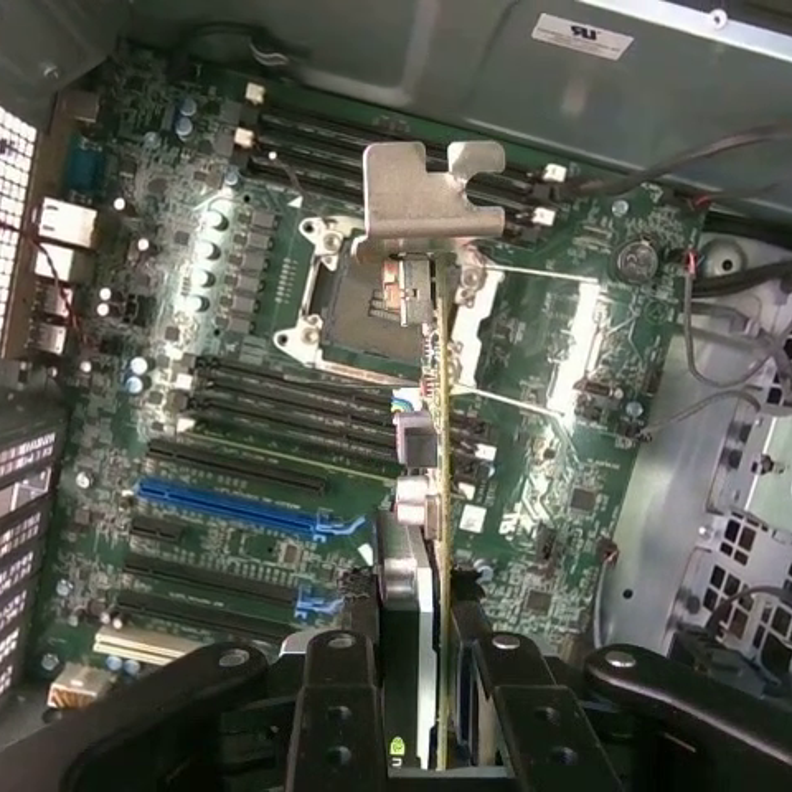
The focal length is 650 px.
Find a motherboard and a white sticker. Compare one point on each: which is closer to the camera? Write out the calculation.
Motherboard: at (240, 370), depth: about 32.0 cm
White sticker: at (556, 32), depth: about 20.8 cm
Comparison: 20.8 < 32.0
Closer to the camera: white sticker
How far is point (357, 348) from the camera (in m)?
0.322
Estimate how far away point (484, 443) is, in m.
0.326
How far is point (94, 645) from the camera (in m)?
0.325
